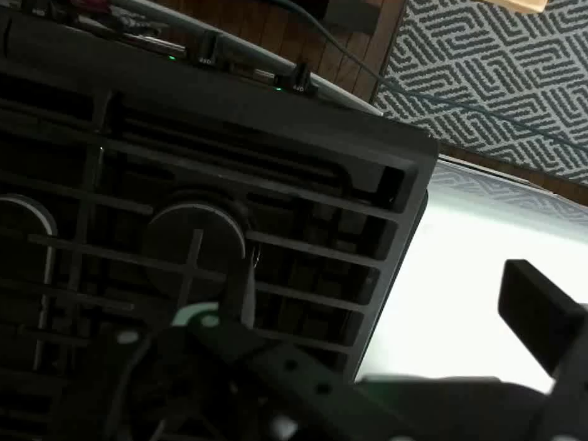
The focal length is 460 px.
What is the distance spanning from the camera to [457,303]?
54.1 cm

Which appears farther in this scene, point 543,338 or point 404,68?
point 404,68

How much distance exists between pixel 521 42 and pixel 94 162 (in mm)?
1305

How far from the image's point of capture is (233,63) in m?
0.477

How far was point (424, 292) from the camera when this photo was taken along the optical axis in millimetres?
530

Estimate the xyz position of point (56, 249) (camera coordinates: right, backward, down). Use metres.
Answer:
(-0.228, -0.440, 0.028)

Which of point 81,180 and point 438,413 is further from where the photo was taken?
point 81,180

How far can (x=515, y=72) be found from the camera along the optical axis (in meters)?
1.339

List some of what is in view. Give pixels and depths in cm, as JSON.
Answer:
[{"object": "patterned rug", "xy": [538, 74], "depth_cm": 134.5}]

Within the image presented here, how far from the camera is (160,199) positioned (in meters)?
0.458

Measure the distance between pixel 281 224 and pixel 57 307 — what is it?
238 millimetres

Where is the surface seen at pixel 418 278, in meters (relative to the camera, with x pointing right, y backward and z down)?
(0.142, -0.525, 0.066)

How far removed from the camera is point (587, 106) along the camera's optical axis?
4.542 feet

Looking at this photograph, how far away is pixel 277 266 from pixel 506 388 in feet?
1.328

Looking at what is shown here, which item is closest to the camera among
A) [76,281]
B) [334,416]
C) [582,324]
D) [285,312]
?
[334,416]

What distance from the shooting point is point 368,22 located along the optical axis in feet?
4.067

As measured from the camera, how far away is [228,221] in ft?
1.500

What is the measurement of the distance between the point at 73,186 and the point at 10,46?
12.1 centimetres
